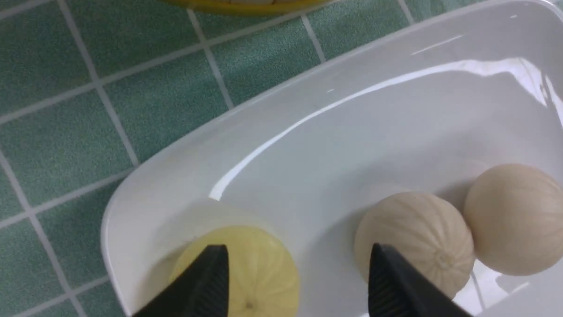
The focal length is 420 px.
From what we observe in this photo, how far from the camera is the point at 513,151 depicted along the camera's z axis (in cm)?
22.1

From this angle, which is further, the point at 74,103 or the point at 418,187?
the point at 418,187

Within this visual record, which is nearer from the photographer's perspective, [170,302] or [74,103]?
[170,302]

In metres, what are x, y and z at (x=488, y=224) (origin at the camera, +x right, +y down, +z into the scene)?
(0.088, 0.028, 0.180)

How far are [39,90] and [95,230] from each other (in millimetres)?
64

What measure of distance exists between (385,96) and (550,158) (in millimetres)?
98

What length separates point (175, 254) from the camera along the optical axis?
0.597 ft

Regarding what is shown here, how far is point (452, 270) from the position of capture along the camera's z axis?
17.1cm

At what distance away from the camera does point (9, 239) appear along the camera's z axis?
0.594 ft

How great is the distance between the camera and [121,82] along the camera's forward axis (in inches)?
7.31

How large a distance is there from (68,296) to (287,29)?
0.155 meters

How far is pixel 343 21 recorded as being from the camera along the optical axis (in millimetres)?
203

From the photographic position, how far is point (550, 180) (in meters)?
0.185

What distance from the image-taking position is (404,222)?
17.5cm

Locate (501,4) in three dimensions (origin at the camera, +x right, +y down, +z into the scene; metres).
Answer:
(0.099, -0.069, 0.192)

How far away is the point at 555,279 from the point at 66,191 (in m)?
0.252

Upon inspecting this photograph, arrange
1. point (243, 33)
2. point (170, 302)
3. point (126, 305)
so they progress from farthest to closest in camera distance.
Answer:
1. point (243, 33)
2. point (126, 305)
3. point (170, 302)

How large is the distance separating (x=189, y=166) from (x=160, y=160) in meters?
0.015

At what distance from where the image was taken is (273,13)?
18.9 cm

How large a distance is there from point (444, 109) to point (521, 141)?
0.048 metres

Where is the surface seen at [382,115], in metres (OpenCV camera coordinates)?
(0.048, -0.020, 0.202)

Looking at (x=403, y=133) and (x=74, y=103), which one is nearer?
(x=74, y=103)

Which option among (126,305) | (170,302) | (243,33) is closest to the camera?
(170,302)
